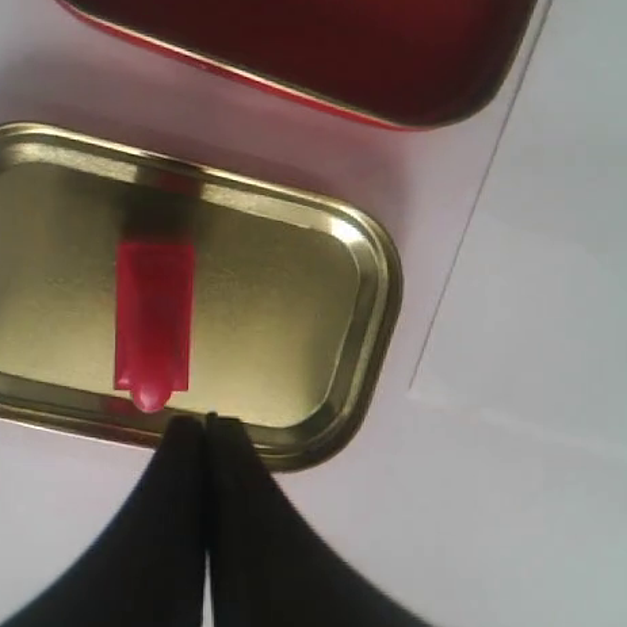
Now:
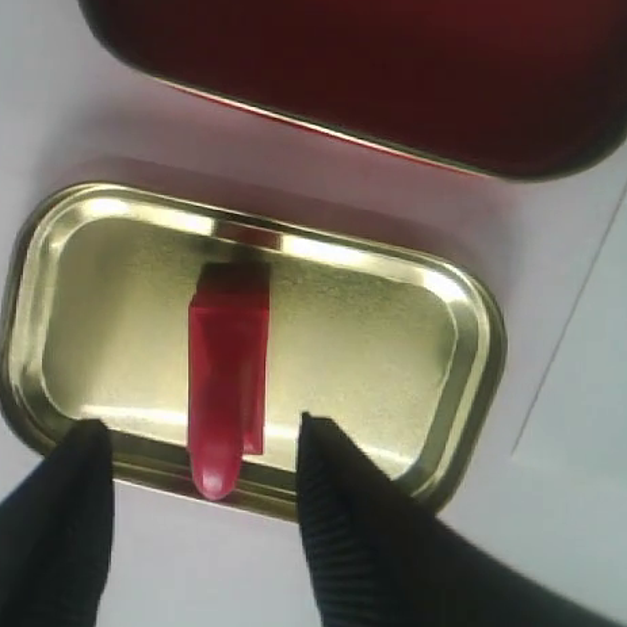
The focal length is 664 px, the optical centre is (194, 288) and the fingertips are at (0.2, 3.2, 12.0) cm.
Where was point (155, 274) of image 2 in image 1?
[79, 220]
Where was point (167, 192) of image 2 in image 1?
[95, 135]
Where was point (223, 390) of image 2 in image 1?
[150, 332]
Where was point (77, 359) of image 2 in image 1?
out of view
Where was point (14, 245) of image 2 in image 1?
out of view
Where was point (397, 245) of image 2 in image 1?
[306, 190]
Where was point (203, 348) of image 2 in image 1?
[132, 292]
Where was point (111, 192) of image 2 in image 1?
[39, 135]
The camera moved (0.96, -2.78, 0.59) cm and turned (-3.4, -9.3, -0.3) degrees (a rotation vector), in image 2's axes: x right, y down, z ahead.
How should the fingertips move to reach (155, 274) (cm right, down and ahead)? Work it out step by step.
Match in image 1: (79, 220)
Lens distortion: small
Without the rotation = (79, 220) rotated by (3.4, 9.3, 0.3) degrees = (188, 181)
Shift in y = 181 - 274 = -93 px
Pixels from centre = 181 - 288 = -107 px
Depth = (focal length · move down - pixels from centre · move ahead) / shift = (664 · (-2.78) - (-107) · 0.59) / (-93) = (-1845.92 - (-63.13)) / (-93) = -1782.79 / (-93) = 19.2 cm
Right of the camera = (x - centre x) · depth / focal length = (155 - 194) · 19.2 / 664 = -1.1 cm
Down from the camera = (y - centre y) · depth / focal length = (274 - 288) · 19.2 / 664 = -0.4 cm
Offset = (right, down, depth) - fingertips = (-1.1, -0.4, 19.2) - (0.2, 3.2, 12.0) = (-1.3, -3.6, 7.2) cm
Between the fingers? no
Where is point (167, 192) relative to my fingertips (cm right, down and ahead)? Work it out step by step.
Match in image 1: (95, 135)
Lens distortion: small
Without the rotation = (95, 135) rotated by (3.4, 9.3, 0.3) degrees = (204, 94)
Shift in y = 94 - 192 = -98 px
Pixels from centre = 94 - 288 = -194 px
Depth = (focal length · move down - pixels from centre · move ahead) / shift = (664 · (-2.78) - (-194) · 0.59) / (-98) = (-1845.92 - (-114.46)) / (-98) = -1731.46 / (-98) = 17.7 cm
Right of the camera = (x - centre x) · depth / focal length = (167 - 194) · 17.7 / 664 = -0.7 cm
Down from the camera = (y - centre y) · depth / focal length = (192 - 288) · 17.7 / 664 = -2.6 cm
Offset = (right, down, depth) - fingertips = (-0.7, -2.6, 17.7) - (0.2, 3.2, 12.0) = (-0.9, -5.8, 5.7) cm
Between the fingers? no
